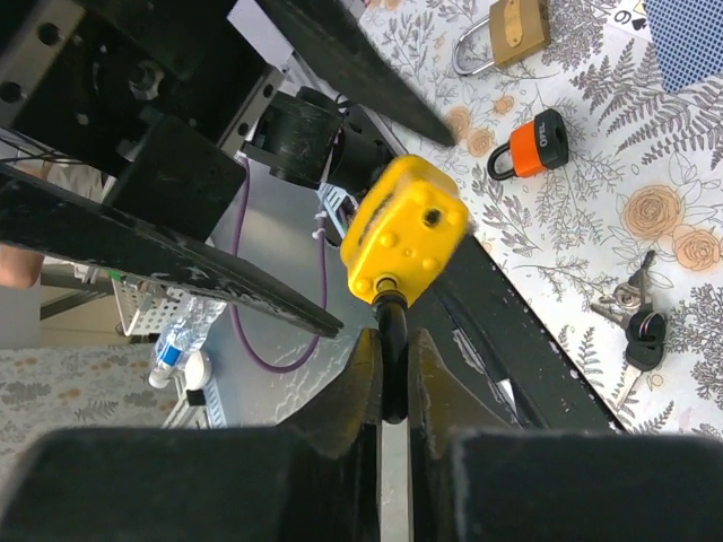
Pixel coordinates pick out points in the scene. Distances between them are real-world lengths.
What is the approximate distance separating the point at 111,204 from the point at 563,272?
313 mm

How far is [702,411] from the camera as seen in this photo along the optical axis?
286mm

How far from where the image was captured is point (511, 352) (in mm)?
392

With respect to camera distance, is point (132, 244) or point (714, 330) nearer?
point (132, 244)

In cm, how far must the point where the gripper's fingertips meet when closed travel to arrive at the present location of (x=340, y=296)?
42.1

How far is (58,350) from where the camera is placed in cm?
216.9

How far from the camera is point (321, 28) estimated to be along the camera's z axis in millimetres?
160

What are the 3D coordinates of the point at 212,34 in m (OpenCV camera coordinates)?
(-0.052, -0.083, 0.175)

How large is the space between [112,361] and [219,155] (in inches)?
91.54

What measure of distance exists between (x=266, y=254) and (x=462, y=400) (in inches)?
25.36

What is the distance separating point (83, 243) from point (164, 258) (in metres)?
0.023

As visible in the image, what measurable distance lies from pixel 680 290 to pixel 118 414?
2.199m

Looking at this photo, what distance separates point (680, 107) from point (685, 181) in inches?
2.13

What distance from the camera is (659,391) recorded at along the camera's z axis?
30.6 centimetres

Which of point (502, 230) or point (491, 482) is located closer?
point (491, 482)

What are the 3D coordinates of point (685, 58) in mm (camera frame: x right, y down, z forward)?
(228, -151, 326)

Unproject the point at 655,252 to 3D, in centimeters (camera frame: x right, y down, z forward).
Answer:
(20.3, -1.3, 32.2)

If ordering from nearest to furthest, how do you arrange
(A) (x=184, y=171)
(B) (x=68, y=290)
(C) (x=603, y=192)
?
(A) (x=184, y=171), (C) (x=603, y=192), (B) (x=68, y=290)

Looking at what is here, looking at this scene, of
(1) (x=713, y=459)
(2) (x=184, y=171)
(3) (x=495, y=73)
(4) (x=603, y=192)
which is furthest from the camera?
(3) (x=495, y=73)

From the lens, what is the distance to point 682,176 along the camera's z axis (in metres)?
0.316

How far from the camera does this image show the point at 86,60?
6.39 inches

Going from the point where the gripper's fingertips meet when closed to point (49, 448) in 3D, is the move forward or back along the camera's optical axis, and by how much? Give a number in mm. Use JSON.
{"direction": "back", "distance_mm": 114}

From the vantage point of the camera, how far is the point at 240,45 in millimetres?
201

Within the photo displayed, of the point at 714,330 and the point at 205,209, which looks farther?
the point at 714,330

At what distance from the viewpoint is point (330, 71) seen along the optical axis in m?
0.182

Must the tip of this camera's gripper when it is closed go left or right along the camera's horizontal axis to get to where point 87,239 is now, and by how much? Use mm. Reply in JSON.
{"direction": "left", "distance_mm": 94}

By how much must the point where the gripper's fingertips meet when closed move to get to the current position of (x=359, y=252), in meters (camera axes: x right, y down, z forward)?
(-0.011, -0.026, 0.013)
